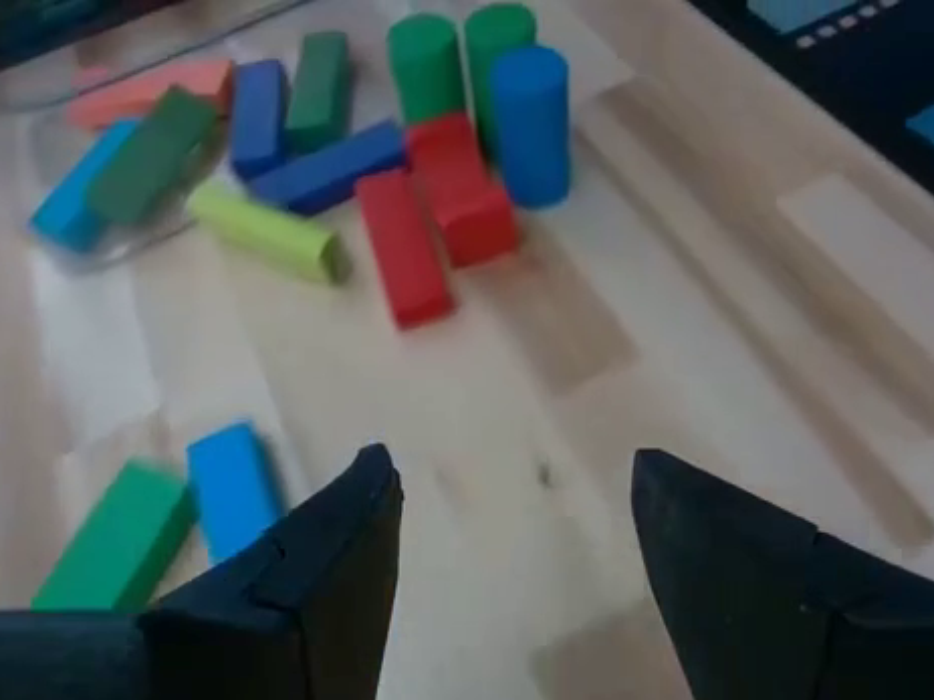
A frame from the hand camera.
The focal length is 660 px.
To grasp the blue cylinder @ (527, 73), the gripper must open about 2.9 cm.
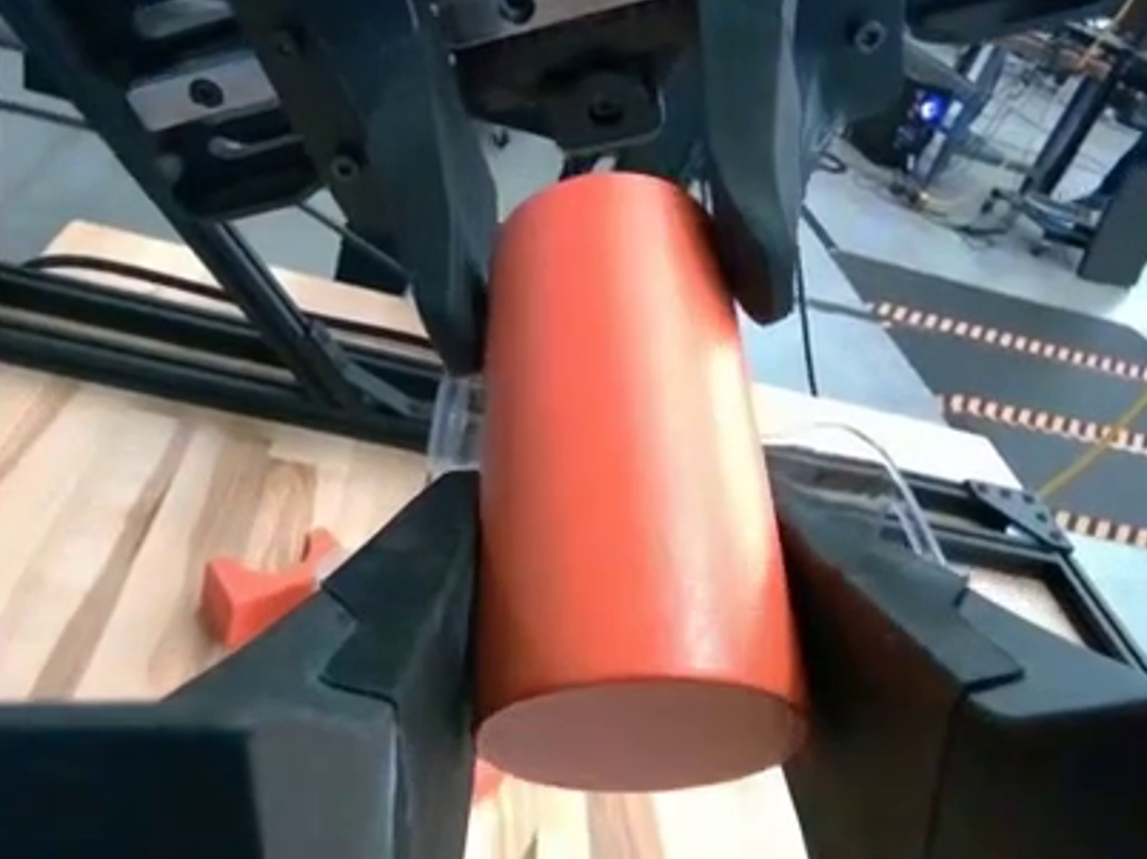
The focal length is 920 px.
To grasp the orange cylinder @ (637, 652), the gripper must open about 2.7 cm.
